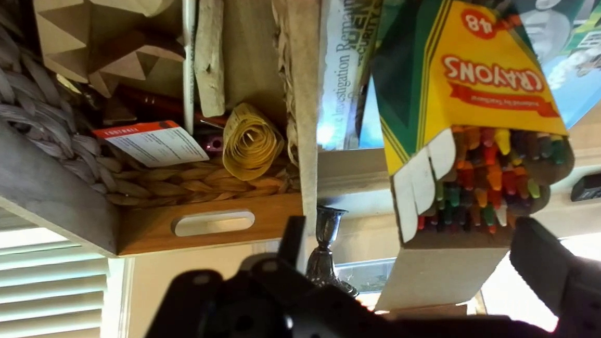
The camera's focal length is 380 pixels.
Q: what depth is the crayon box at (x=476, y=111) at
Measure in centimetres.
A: 18.1
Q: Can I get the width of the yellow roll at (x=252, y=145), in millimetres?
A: 56
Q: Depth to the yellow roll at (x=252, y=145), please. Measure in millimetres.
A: 353
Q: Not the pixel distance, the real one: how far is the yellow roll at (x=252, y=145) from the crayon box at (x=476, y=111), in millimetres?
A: 224
